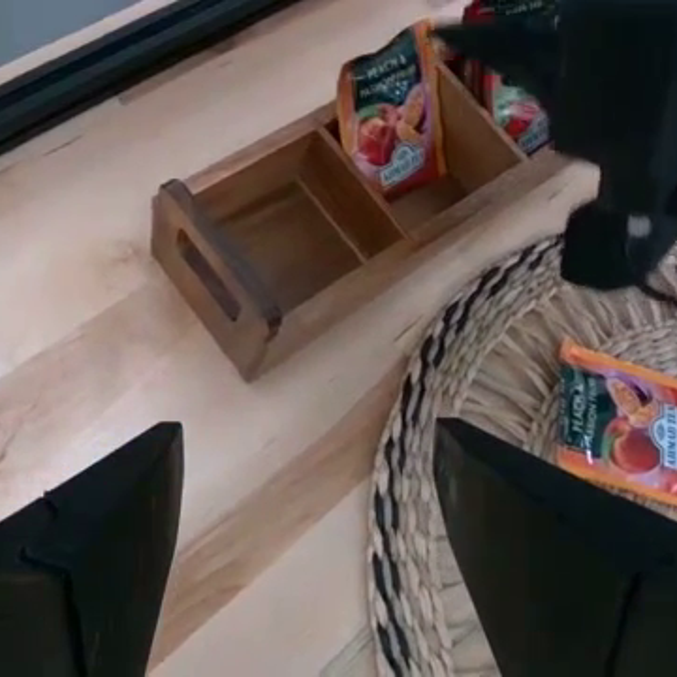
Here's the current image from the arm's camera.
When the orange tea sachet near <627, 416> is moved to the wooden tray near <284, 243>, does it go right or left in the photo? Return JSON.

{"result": "left"}

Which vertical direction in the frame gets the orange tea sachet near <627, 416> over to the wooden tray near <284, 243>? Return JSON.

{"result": "up"}

